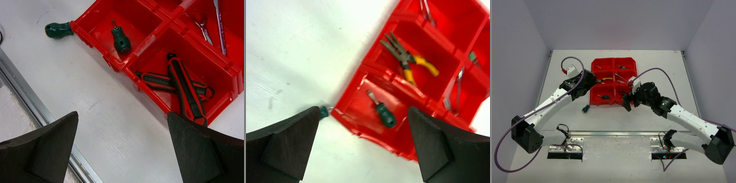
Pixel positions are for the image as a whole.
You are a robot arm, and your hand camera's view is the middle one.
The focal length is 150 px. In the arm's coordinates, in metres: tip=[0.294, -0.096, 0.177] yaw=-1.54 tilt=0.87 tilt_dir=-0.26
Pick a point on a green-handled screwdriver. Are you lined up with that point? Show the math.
Green-handled screwdriver: at (384, 113)
Where the gripper would land if it went straight down: (342, 97)
Gap right in the image ≈ 0.089 m
Gap up in the image ≈ -0.038 m
Image right, in the arm's axes = (cos(yaw), sin(yaw)) = (cos(-1.54), sin(-1.54)) = (0.031, -1.000)
Image up, in the arm's axes = (-sin(yaw), cos(yaw)) = (1.000, 0.031)
Move = gap right × image right + gap up × image up = 0.089 × (0.031, -1.000) + (-0.038) × (1.000, 0.031) = (-0.035, -0.090) m
New position = tip + move = (0.294, -0.096) + (-0.035, -0.090) = (0.259, -0.186) m
Distance to move = √((-0.035)² + (-0.090)²) = 0.097 m
Lined up (within 0.02 m)? 0.097 ≥ 0.02, so no
